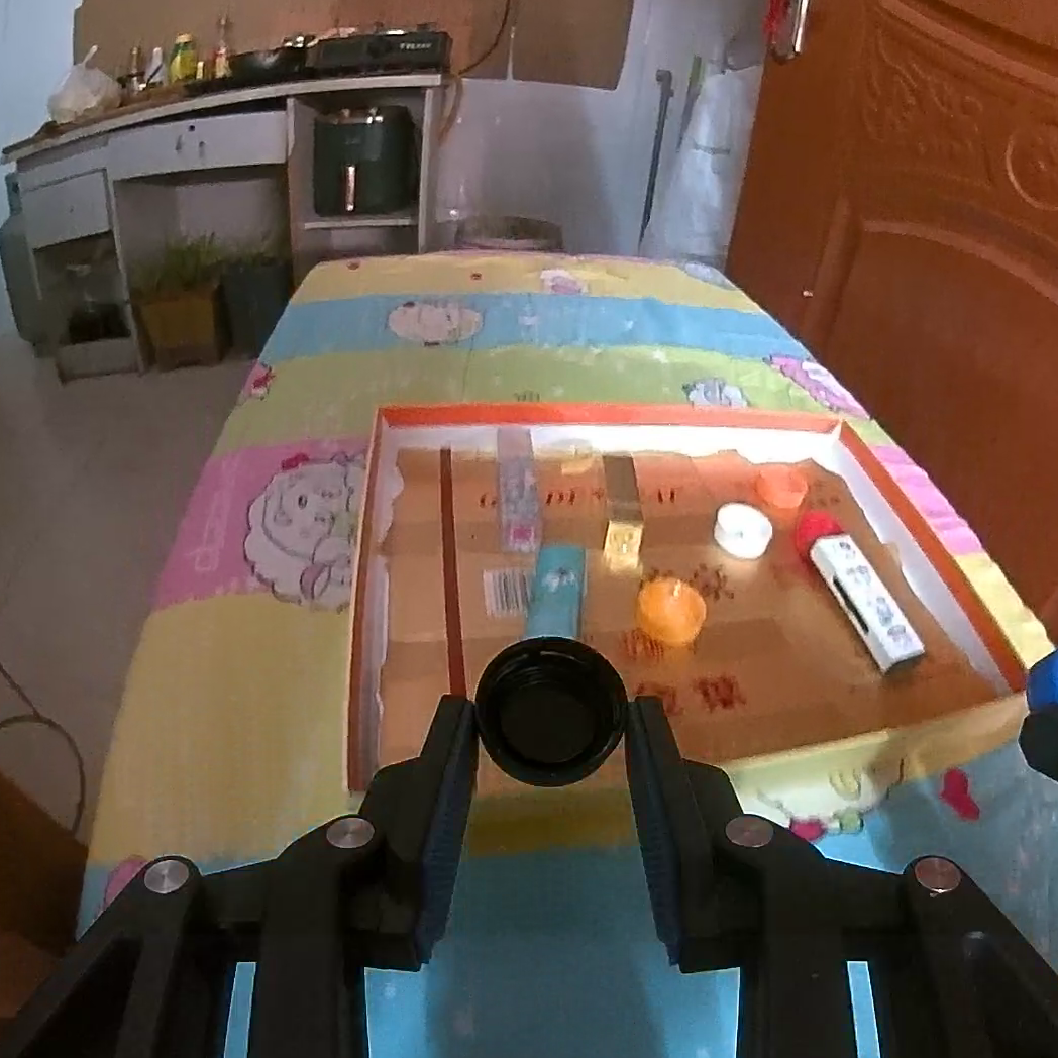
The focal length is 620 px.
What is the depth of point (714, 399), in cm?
44.6
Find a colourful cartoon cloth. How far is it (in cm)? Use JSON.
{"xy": [325, 387], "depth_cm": 41.4}
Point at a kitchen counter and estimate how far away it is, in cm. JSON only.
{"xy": [213, 113], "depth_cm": 101.8}
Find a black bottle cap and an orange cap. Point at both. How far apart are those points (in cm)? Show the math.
Black bottle cap: at (552, 715), depth: about 12.6 cm
Orange cap: at (669, 611), depth: about 26.8 cm
Gap across the image: about 5.1 cm
Depth gap = 26.8 - 12.6 = 14.2 cm
Straight-line distance = sqrt(gap across the image^2 + depth gap^2) = sqrt(5.1^2 + 14.2^2) = 15.1 cm
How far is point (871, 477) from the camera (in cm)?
35.6
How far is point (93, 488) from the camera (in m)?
1.105
